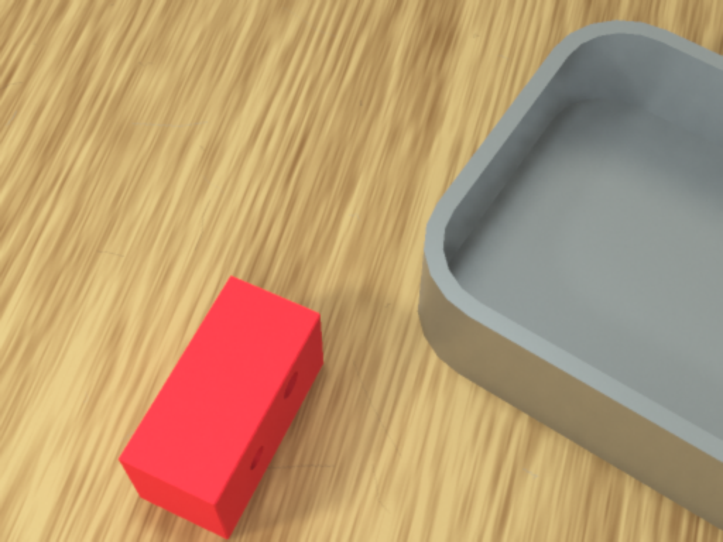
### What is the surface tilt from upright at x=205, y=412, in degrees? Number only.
90

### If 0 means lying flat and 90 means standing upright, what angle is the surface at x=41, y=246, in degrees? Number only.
0

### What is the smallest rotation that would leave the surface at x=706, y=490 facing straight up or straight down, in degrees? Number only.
90

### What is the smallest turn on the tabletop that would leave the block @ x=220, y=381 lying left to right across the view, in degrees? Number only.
65

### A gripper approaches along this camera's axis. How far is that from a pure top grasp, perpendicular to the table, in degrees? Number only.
29

